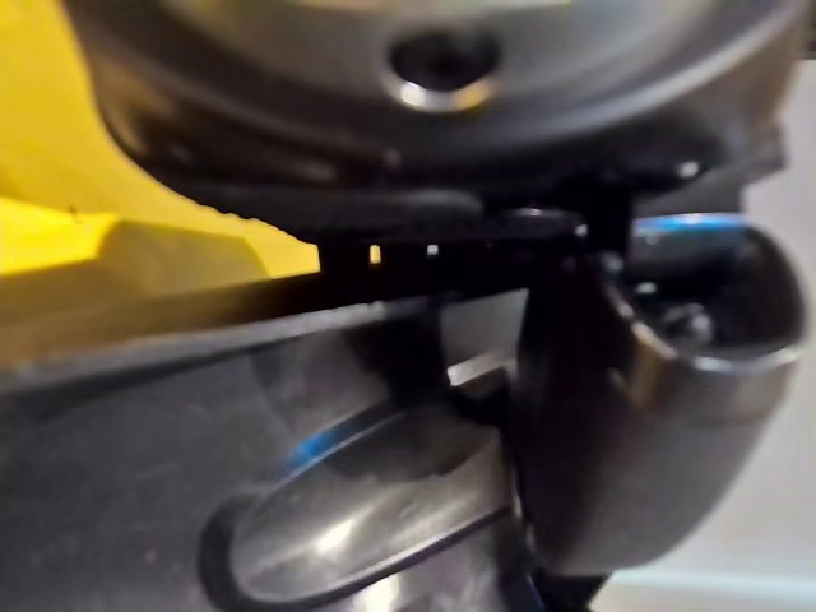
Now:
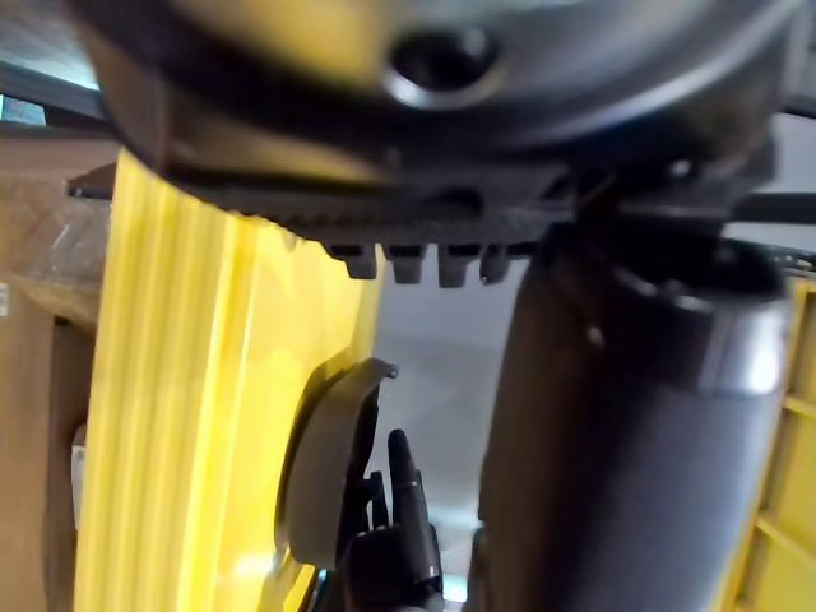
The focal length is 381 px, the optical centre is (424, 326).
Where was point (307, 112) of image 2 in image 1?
on the gripper
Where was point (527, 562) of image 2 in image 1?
on the gripper
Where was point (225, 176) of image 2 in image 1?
on the gripper
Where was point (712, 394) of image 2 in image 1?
moved
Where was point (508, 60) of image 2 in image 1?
on the gripper
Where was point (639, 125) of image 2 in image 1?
on the gripper
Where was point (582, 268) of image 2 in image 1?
on the gripper
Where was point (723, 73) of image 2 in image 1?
on the gripper
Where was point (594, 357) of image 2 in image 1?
on the gripper
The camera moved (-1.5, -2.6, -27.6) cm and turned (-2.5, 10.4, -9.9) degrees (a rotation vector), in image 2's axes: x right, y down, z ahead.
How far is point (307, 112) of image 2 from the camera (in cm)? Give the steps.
Match in image 1: it moves with the camera, so can't triangulate
Estimated depth ~ 4.5 cm
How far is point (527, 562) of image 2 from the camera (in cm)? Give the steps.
Match in image 1: it moves with the camera, so can't triangulate
Estimated depth ~ 6.0 cm
